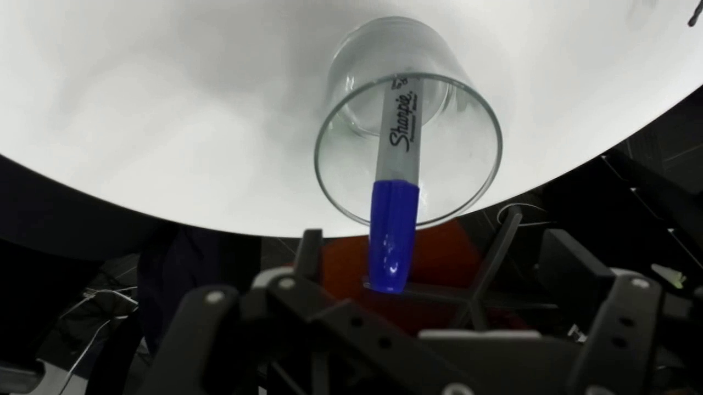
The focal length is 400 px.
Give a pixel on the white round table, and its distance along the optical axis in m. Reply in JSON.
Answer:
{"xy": [164, 136], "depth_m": 0.267}

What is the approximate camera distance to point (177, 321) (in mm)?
98

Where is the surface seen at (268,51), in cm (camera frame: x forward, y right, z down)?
(23.6, -5.0, -8.6)

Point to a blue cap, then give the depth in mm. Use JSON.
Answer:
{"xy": [392, 236], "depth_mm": 184}

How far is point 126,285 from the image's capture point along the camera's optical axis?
52.93 inches

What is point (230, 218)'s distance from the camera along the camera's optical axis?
1.025ft

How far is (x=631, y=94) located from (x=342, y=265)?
4.279 feet

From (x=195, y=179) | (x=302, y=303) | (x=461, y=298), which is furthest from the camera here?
(x=461, y=298)

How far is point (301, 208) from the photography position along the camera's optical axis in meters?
0.310

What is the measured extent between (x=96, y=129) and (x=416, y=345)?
26.6 centimetres

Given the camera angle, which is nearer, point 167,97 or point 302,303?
point 302,303

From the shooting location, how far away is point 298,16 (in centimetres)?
22.4

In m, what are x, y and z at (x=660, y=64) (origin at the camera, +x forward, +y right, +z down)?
(0.247, 0.187, -0.082)

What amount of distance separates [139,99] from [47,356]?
169.6 cm

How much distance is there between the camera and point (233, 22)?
0.739 ft

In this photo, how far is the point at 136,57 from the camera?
0.774 ft

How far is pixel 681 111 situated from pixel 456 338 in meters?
1.359

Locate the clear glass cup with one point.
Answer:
(346, 57)

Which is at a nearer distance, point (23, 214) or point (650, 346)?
point (650, 346)

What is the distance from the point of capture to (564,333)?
160.5cm
